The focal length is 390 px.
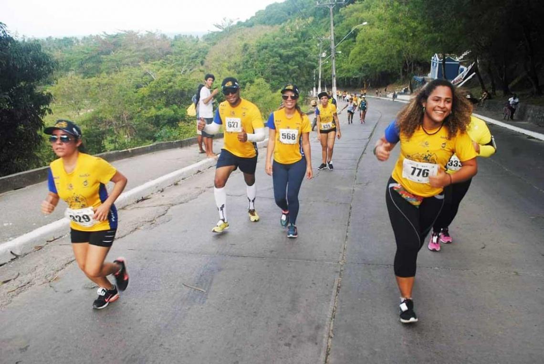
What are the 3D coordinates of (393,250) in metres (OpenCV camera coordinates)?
(1.44, 0.81, 4.60)

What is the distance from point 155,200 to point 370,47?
6799 cm

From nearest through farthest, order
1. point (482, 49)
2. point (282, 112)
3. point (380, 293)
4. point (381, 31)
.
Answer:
1. point (380, 293)
2. point (282, 112)
3. point (482, 49)
4. point (381, 31)

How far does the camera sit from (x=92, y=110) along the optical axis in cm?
3047

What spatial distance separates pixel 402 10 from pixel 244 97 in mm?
14918

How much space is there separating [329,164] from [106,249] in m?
6.79

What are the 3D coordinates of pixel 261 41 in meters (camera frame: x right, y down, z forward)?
(-1.15, -15.74, 43.53)

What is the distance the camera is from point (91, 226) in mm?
3215

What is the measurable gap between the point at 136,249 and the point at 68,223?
138 cm

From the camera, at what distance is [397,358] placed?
2.77m

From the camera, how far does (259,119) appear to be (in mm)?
5156

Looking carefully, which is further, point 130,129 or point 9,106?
point 130,129

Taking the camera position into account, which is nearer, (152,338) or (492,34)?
(152,338)

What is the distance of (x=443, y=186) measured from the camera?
9.31 ft

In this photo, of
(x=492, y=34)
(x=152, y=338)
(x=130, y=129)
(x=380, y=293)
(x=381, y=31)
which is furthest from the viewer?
(x=381, y=31)

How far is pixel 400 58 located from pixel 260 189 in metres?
63.0

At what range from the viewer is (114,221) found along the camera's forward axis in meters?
3.35

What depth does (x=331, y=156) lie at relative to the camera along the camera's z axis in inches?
372

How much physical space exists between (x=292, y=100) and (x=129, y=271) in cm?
278

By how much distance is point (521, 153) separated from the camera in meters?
11.2

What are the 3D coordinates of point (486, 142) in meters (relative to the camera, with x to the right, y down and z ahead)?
(2.27, -0.42, 4.10)

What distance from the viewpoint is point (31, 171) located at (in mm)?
8148
